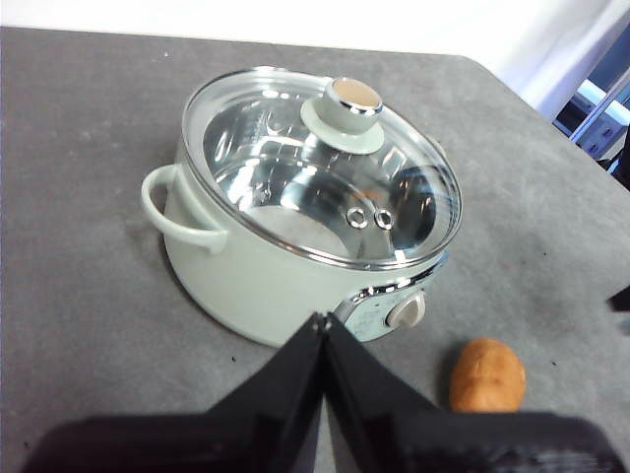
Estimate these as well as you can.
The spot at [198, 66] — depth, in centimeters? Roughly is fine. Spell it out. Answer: Sixty-five centimetres
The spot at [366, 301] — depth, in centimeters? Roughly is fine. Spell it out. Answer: Thirty-one centimetres
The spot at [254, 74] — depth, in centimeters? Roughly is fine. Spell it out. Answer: Forty centimetres
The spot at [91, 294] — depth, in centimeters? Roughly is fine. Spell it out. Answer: Thirty-seven centimetres
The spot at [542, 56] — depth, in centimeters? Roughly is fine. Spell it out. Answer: One hundred twenty-seven centimetres
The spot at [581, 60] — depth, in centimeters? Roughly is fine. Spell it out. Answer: One hundred thirty-nine centimetres
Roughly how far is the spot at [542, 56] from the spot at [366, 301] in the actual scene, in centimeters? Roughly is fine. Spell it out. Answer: One hundred twenty-six centimetres
